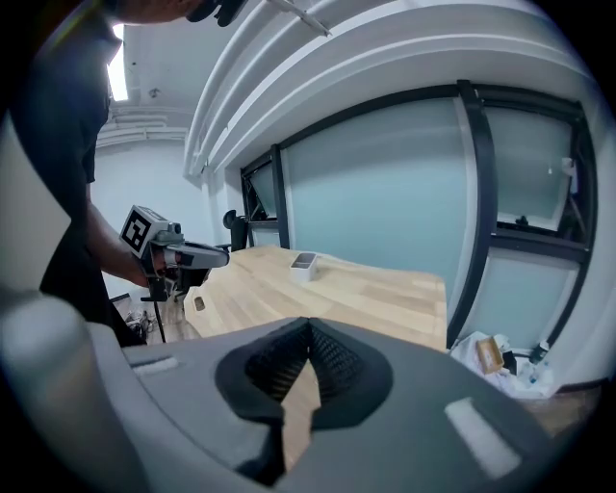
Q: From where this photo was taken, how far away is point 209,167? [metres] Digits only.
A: 2.210
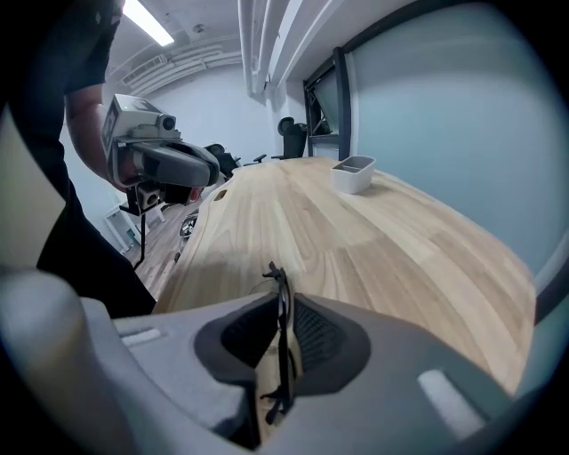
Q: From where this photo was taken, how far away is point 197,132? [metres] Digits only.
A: 2.197
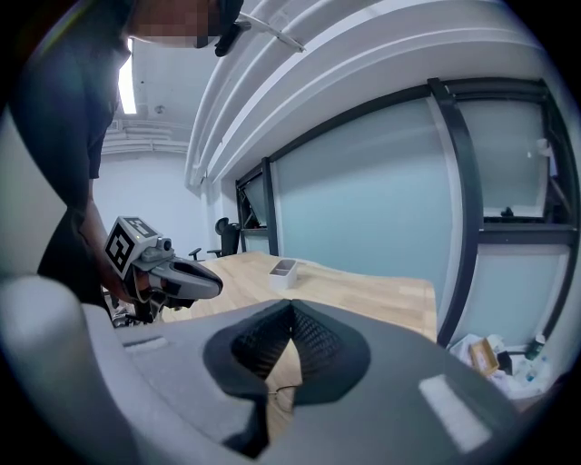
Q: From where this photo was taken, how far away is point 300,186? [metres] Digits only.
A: 1.358
